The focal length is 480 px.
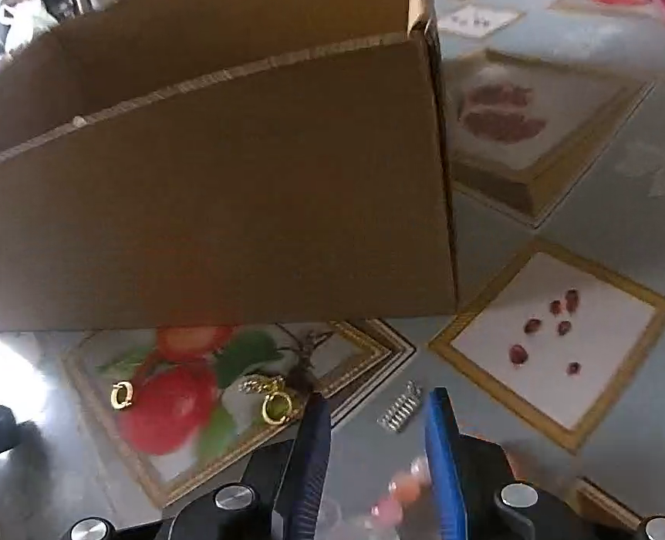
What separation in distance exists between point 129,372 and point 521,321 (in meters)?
0.164

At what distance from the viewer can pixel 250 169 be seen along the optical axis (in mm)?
121

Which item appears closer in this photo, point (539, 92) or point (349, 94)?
point (349, 94)

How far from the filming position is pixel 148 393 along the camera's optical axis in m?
0.184

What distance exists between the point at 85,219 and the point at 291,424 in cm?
10.1

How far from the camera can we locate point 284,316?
0.181m

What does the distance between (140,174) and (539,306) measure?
13.9cm

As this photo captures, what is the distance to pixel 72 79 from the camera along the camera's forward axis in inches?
12.60

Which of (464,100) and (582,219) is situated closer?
(582,219)

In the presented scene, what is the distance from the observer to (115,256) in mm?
160

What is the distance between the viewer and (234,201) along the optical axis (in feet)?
0.431

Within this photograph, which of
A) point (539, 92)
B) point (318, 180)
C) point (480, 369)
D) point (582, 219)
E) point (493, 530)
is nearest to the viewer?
point (493, 530)

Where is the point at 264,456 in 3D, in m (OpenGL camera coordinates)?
(-0.014, -0.037, -0.088)

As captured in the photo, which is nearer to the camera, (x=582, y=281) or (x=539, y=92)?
(x=582, y=281)

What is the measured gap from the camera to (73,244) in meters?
0.156

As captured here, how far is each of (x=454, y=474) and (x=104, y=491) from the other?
15.1 centimetres

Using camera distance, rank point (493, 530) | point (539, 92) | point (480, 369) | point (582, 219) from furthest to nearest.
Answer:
point (539, 92)
point (582, 219)
point (480, 369)
point (493, 530)

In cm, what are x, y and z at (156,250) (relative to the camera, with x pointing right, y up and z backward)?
(-6.0, 0.7, -15.4)

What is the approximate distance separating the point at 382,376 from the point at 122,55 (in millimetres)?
312

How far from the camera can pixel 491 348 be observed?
15.5 cm

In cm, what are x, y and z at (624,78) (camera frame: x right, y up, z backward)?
(16.4, 11.3, -21.7)

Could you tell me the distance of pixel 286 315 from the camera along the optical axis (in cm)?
18.1

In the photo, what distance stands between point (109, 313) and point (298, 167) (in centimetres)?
13.1
